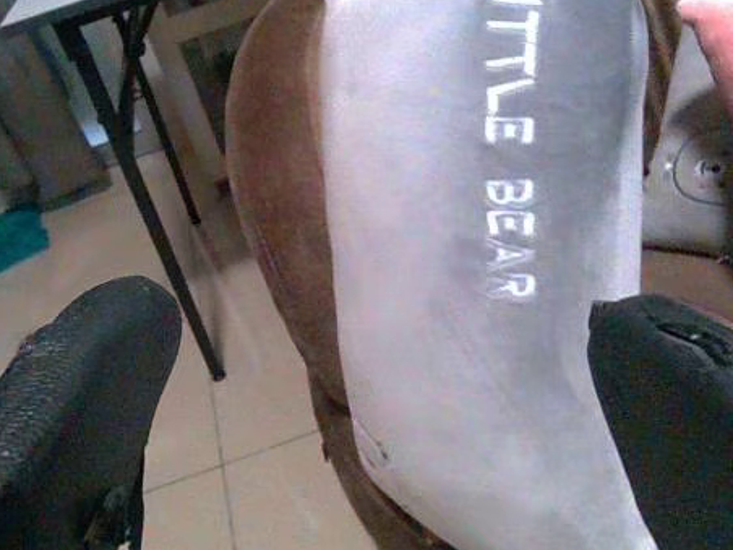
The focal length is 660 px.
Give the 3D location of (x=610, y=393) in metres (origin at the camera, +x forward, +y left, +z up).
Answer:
(0.100, -0.036, -0.017)

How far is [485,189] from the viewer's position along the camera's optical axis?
0.34 metres

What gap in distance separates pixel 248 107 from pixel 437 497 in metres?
0.37

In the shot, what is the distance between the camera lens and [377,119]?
0.38 metres

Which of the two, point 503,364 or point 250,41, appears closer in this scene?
point 503,364

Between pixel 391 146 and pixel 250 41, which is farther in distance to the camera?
pixel 250 41

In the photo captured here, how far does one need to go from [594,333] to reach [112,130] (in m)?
0.93

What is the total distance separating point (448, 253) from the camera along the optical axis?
36.8 cm

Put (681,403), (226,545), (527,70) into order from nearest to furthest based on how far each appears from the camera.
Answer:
1. (681,403)
2. (527,70)
3. (226,545)

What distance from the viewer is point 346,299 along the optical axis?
1.513 feet

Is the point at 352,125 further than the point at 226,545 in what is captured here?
No

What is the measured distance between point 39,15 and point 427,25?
2.102 feet

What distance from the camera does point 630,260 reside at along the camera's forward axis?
1.154ft

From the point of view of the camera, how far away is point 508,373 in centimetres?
37.0

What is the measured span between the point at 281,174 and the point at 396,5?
0.751 ft

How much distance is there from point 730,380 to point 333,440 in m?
0.63

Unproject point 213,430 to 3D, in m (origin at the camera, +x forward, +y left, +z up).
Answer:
(1.159, 0.268, -0.273)

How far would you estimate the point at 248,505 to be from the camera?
103.4 cm

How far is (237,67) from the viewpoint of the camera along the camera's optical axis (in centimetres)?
63.6

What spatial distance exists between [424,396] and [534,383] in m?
0.08

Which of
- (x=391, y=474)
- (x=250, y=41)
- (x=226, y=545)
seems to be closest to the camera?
(x=391, y=474)

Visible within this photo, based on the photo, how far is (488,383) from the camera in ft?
1.24

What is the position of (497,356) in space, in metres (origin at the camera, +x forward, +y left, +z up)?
(0.369, -0.071, -0.044)
